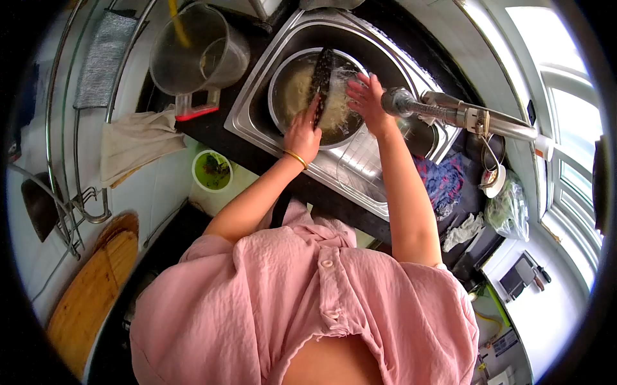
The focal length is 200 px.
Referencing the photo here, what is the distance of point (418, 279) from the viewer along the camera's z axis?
20.5 centimetres

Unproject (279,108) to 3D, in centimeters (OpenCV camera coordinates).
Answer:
(-8.4, -22.3, 53.9)

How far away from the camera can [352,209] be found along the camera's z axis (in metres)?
0.594

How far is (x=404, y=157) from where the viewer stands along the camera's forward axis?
333mm

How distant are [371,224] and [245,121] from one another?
48.3 centimetres

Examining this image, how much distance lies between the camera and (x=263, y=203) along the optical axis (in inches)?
14.58

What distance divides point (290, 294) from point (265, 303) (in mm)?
33

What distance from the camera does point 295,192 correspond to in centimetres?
59.6

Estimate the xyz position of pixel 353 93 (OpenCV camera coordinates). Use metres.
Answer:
(0.108, -0.218, 0.423)

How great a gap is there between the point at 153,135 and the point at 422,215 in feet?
2.030

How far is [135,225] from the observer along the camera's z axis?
1.772 ft

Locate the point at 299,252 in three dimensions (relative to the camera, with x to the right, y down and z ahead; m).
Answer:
(-0.012, 0.092, 0.260)

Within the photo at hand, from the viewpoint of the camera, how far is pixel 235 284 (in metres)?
0.164

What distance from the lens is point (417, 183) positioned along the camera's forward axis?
0.316 metres

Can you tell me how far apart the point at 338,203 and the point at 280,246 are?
361 millimetres

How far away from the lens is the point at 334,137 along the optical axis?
58.4cm

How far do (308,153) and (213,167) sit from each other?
0.919 metres
